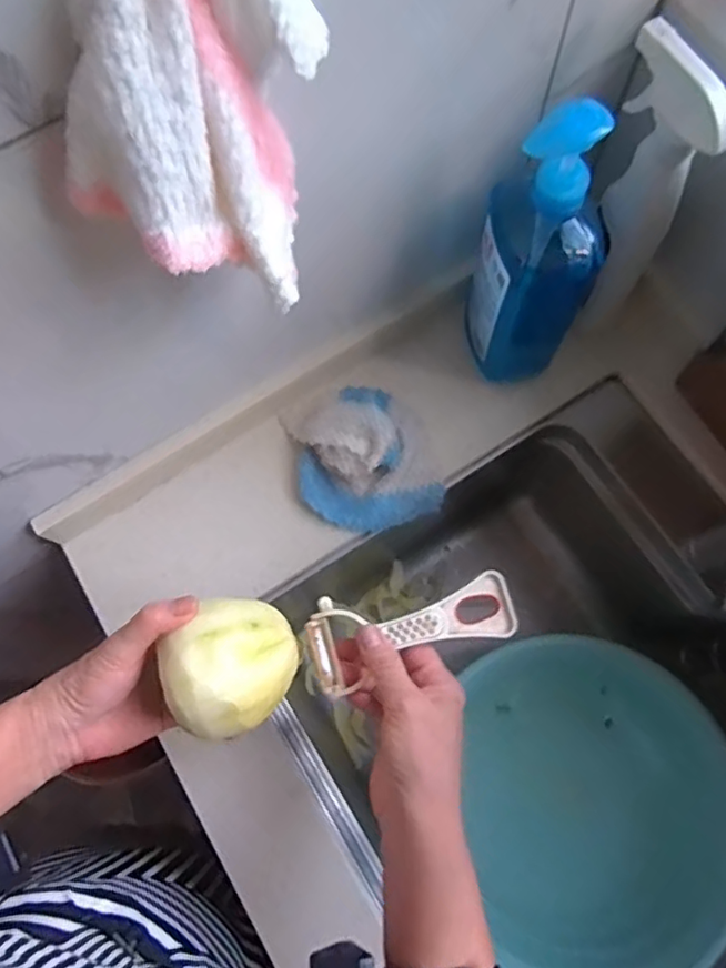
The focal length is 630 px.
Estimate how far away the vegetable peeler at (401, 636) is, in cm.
44.6
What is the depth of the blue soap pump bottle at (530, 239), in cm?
50.3
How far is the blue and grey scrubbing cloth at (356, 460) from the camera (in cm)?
58.0
